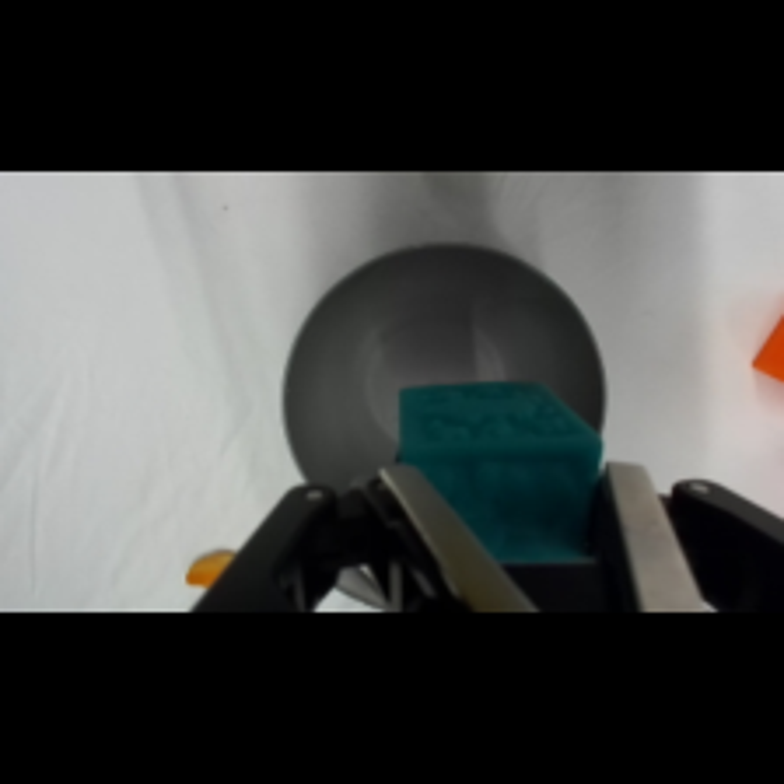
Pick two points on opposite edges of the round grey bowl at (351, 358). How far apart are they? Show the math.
True span ≈ 16.4 cm
Edges: (283, 392), (582, 319)
Apparent span = √((582 − 283)² + (392 − 319)²) = 308 px
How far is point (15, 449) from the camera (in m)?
0.313
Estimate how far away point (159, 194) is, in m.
0.271
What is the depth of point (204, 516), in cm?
31.8
